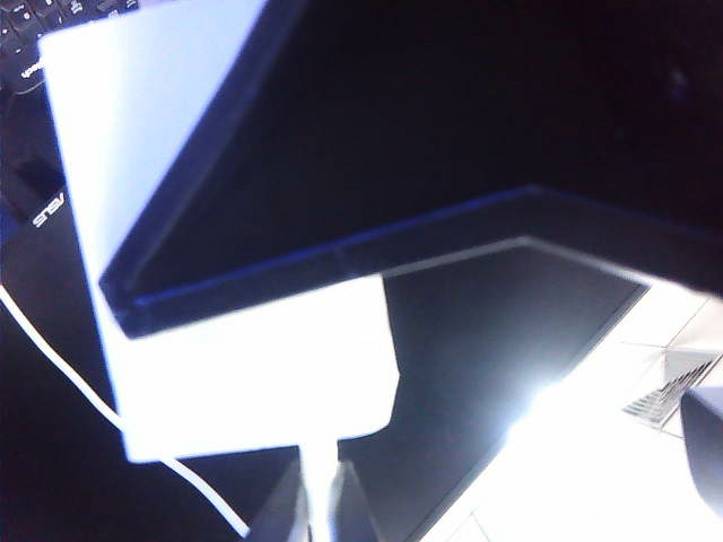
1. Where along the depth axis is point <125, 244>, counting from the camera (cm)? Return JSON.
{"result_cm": 8}
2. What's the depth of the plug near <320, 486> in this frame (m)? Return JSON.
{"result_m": 0.10}
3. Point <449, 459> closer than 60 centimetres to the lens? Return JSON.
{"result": true}
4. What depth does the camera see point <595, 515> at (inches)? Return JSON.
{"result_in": 89}
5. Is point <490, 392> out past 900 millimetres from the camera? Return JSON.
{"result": false}
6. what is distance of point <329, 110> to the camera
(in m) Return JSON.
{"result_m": 0.06}
